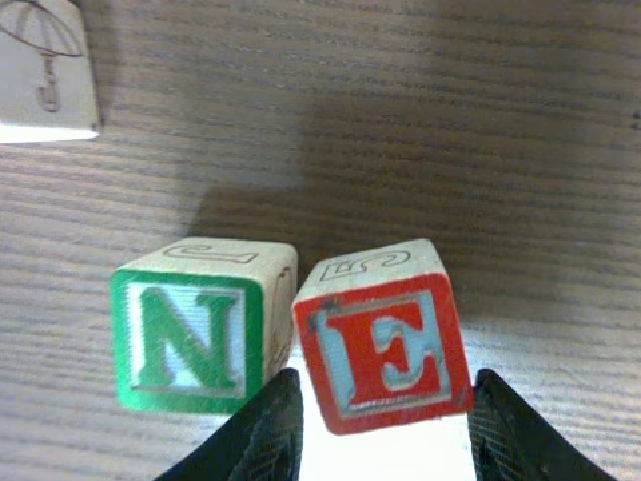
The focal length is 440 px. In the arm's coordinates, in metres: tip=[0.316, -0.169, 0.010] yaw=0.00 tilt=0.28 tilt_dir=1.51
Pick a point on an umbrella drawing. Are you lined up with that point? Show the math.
Umbrella drawing: pixel (39, 27)
Spot straight below the gripper: (378, 394)
Offset right in the picture ≈ -0.069 m
Offset up in the picture ≈ 0.076 m
Picture right, in the arm's axes = (cos(yaw), sin(yaw)) = (cos(0.00), sin(0.00)) = (1.000, 0.000)
Picture up, in the arm's axes = (-sin(yaw), cos(yaw)) = (0.000, 1.000)
Move = offset right · picture right + offset up · picture up = -0.069 · (1.000, 0.000) + 0.076 · (0.000, 1.000) = (-0.069, 0.076) m
Target = tip + move = (0.316, -0.169) + (-0.069, 0.076) = (0.247, -0.093) m
Length of the move = √((-0.069)² + 0.076²) = 0.103 m
Lined up (within 0.02 m)? 0.103 ≥ 0.02, so no
